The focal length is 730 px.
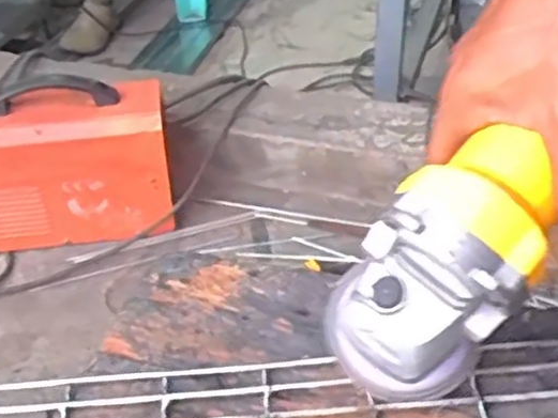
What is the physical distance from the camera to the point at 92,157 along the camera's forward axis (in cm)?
101.2

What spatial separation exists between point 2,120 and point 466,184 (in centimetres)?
83.2

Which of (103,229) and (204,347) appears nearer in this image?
(204,347)

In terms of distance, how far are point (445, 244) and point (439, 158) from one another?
6.8cm

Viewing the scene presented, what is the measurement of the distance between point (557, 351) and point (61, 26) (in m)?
2.345

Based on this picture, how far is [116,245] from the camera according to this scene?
1089mm

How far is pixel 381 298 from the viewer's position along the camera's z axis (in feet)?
1.111

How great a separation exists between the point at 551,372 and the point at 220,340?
0.183 meters

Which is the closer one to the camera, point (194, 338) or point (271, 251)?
point (194, 338)

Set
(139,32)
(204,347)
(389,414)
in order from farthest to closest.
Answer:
(139,32)
(204,347)
(389,414)

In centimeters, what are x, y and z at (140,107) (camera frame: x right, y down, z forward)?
(-19.5, -14.3, 102.9)

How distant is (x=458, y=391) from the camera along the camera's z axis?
0.387m

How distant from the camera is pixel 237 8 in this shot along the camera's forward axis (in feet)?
8.029

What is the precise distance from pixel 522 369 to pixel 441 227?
0.437 ft

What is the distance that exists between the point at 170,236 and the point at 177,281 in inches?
25.33

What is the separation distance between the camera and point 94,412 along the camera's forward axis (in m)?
0.396

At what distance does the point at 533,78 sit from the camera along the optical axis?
31.4 centimetres

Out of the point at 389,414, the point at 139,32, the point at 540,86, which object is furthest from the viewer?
the point at 139,32

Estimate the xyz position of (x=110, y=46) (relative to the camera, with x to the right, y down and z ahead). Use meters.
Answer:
(-0.512, -0.496, 2.217)

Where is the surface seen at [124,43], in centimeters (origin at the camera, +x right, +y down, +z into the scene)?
(-47.5, -51.1, 224.4)

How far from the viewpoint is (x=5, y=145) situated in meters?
0.993

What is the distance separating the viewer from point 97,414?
0.396m

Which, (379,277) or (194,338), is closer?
(379,277)
